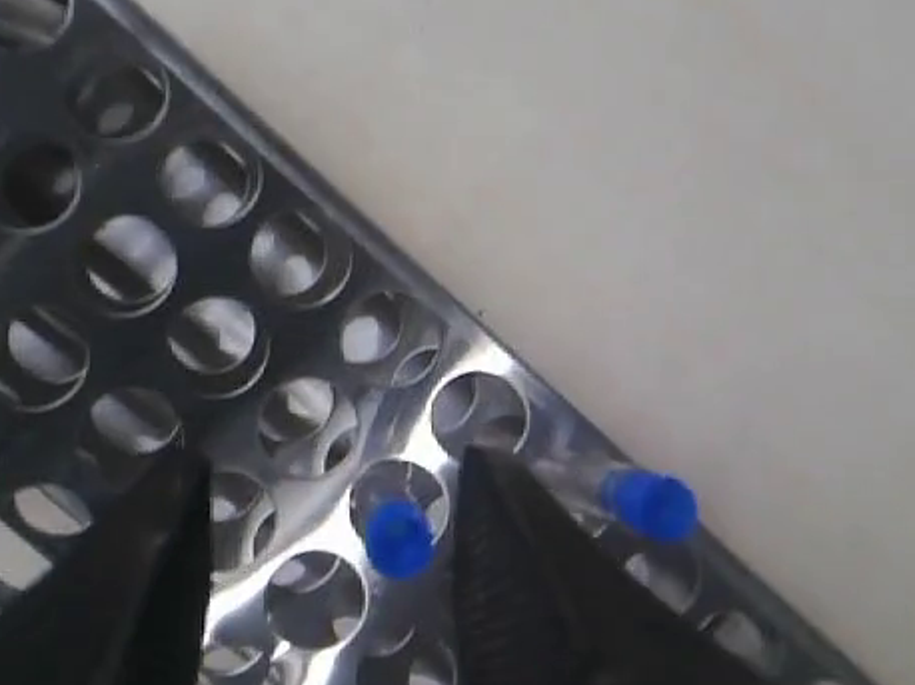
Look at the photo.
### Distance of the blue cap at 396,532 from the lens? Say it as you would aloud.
Seven inches.

